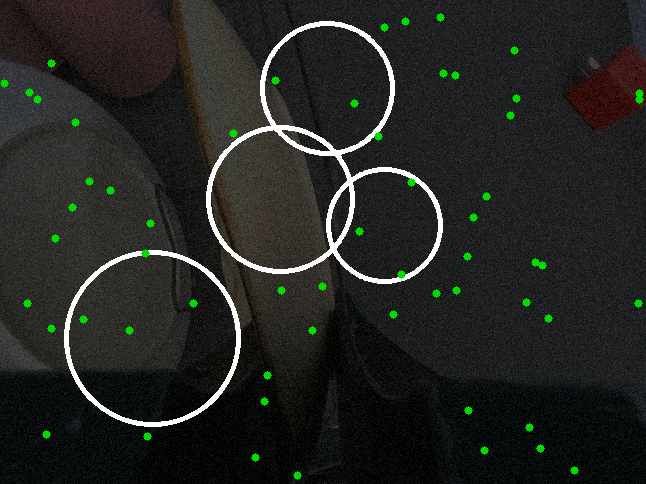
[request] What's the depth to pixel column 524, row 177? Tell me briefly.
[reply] Depth: 442 millimetres.
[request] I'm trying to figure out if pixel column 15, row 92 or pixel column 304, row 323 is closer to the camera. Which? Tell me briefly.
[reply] The closer one is pixel column 304, row 323.
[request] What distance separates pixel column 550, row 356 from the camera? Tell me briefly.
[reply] I'd say 406 millimetres.
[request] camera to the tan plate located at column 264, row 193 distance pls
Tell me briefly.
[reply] Approximately 89 millimetres.
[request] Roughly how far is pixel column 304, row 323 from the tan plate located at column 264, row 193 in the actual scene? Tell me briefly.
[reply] Estimated: 33 millimetres.
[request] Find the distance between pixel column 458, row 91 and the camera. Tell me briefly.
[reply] It's roughly 440 millimetres from the lens.
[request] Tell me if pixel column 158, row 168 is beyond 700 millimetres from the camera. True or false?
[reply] false
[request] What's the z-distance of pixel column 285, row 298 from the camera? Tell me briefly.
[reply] The camera is 90 millimetres from pixel column 285, row 298.
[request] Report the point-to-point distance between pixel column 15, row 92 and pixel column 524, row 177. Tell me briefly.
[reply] Approximately 452 millimetres.
